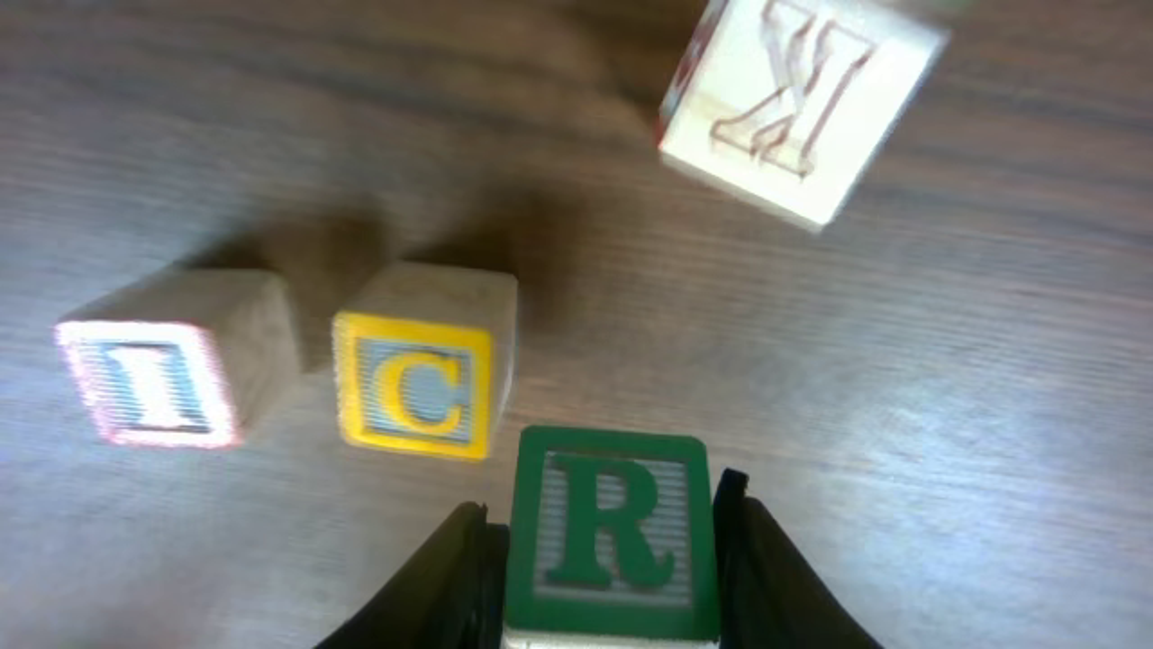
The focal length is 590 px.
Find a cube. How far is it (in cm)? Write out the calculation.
Location: (609, 586)
Opposite edges: (512, 538), (712, 538)
Apparent size = 712 - 512 = 200 px
Physical size ≈ 2.8 cm
Depth = focal length × physical size / apparent size = 590 × 2.8 / 200 = 8.3 cm
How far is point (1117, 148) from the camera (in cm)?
11.3
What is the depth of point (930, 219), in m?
0.12
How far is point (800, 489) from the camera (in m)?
0.15
